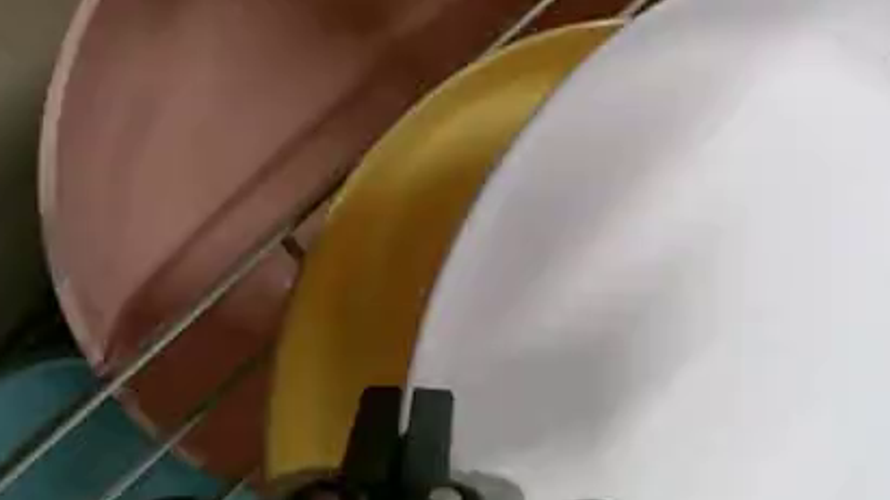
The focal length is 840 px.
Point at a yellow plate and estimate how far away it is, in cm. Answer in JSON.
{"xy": [388, 217], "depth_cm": 18.9}
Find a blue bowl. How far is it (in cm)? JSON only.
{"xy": [1, 423], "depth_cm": 26.8}
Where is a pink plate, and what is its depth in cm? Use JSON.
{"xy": [776, 304], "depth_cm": 19.3}
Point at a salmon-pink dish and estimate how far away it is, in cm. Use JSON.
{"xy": [302, 44], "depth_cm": 31.9}
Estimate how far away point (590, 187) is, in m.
0.169
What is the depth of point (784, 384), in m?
0.196
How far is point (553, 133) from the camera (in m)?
0.160
